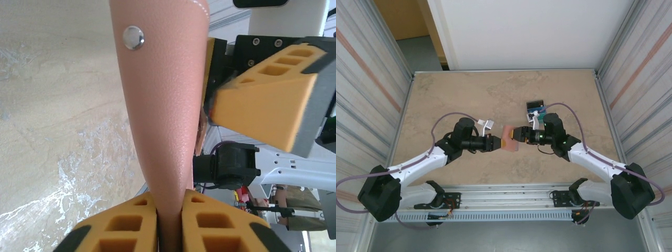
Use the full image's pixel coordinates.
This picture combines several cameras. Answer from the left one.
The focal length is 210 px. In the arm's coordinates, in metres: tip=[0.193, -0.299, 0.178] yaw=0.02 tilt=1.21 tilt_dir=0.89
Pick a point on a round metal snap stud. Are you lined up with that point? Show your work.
Round metal snap stud: pixel (133, 37)
Spot straight below the gripper: (1, 195)
Offset right in the image ≈ -0.049 m, after correcting for the viewing angle (in raw pixels, the point is right of the landing spot)
Offset up in the image ≈ 0.046 m
Image right, in the arm's axes = (cos(yaw), sin(yaw)) = (cos(0.02), sin(0.02)) = (1.000, 0.020)
Image up, in the arm's axes = (-sin(yaw), cos(yaw)) = (-0.020, 1.000)
Move = offset right × image right + offset up × image up = -0.049 × (1.000, 0.020) + 0.046 × (-0.020, 1.000) = (-0.050, 0.045) m
New position = tip + move = (0.193, -0.299) + (-0.050, 0.045) = (0.143, -0.254) m
Distance to move = √((-0.050)² + 0.045²) = 0.067 m
Lined up (within 0.02 m)? 0.067 ≥ 0.02, so no
